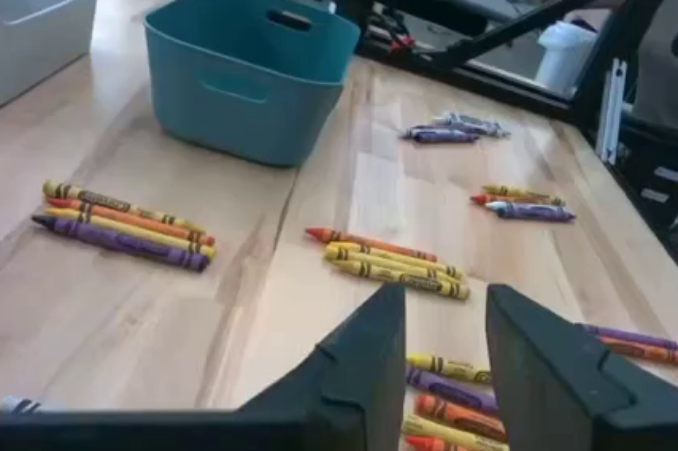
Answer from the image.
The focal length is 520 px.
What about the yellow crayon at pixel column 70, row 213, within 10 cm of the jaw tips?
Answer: No
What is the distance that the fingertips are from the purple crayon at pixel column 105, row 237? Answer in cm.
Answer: 23.8
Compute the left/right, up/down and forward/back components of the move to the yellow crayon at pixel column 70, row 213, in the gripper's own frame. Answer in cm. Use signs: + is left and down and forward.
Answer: [19.3, 3.9, 16.7]
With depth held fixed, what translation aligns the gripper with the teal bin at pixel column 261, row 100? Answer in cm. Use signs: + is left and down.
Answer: [10.8, -0.9]
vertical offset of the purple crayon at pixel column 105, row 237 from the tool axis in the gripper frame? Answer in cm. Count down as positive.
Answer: 5.0
